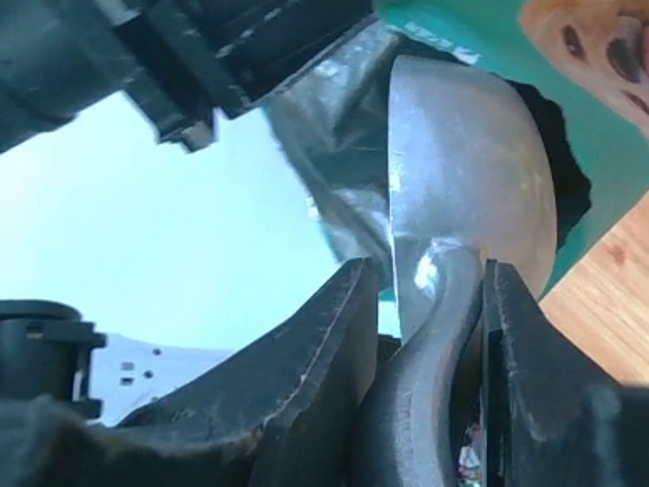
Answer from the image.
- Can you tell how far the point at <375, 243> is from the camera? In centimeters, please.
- about 26.0 cm
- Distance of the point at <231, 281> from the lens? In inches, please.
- about 36.0 in
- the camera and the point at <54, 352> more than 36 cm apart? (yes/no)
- yes
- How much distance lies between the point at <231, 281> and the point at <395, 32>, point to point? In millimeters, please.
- about 700 mm
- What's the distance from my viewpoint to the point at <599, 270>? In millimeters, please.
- about 510 mm
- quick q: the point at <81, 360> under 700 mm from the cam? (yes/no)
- yes
